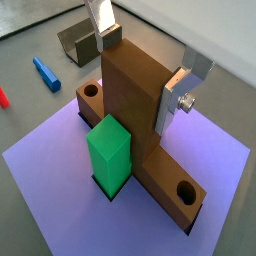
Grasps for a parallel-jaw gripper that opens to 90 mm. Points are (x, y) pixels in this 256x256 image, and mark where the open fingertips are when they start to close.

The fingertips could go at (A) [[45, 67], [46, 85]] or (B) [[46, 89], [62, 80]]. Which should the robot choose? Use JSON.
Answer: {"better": "B", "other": "too_narrow"}

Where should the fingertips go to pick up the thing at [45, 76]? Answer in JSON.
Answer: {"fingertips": [[37, 80], [54, 70]]}

